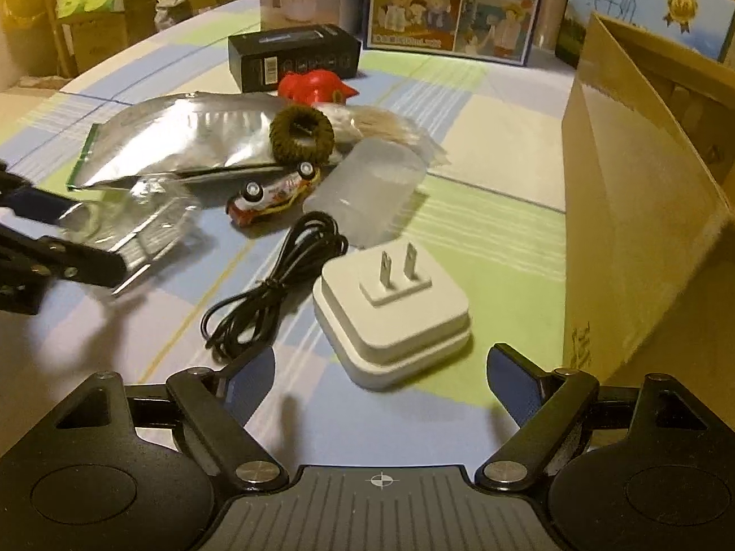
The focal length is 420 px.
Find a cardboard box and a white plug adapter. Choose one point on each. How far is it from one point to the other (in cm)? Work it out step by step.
Cardboard box: at (261, 57), depth ≈ 37.6 cm
White plug adapter: at (392, 315), depth ≈ 18.1 cm
Gap across the image ≈ 24.9 cm
Depth gap = 37.6 - 18.1 = 19.5 cm
Straight-line distance = sqrt(gap across the image^2 + depth gap^2) = sqrt(24.9^2 + 19.5^2) = 31.6 cm
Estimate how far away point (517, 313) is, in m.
0.225
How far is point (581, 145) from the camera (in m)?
0.279
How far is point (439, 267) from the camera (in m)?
0.204
